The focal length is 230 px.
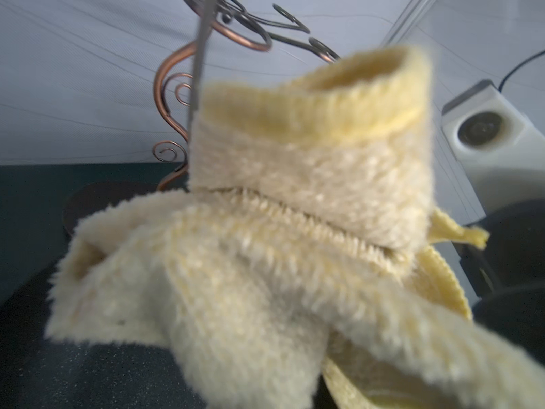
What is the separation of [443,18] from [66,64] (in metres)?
0.737

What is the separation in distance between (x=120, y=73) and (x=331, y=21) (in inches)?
15.28

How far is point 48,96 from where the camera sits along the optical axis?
0.305m

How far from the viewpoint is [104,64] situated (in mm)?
309

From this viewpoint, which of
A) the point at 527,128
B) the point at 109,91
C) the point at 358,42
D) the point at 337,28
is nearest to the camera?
the point at 527,128

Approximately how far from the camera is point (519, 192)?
120 mm

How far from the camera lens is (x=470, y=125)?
0.396ft

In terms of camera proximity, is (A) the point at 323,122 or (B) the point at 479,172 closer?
(A) the point at 323,122

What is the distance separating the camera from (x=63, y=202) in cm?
33.8

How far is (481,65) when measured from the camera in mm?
477

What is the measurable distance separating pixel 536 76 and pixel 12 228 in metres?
0.887

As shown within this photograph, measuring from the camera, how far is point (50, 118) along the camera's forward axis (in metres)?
0.326

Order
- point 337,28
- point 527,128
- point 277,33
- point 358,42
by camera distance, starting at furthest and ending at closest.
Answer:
point 358,42
point 337,28
point 277,33
point 527,128

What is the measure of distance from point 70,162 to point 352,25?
1.931 ft

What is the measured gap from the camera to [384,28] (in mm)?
528

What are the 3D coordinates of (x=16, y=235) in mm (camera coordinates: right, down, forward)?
(-317, 36, 292)

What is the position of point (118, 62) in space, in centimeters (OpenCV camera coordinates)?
(-21.1, -18.2, 31.4)

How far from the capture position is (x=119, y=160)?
0.427 meters

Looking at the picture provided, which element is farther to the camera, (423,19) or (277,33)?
(423,19)

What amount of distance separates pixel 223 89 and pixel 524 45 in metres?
0.686

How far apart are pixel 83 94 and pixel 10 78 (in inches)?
2.65

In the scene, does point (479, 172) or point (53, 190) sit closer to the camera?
point (479, 172)

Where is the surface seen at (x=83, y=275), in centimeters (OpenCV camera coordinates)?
(-5.1, 1.8, 6.3)
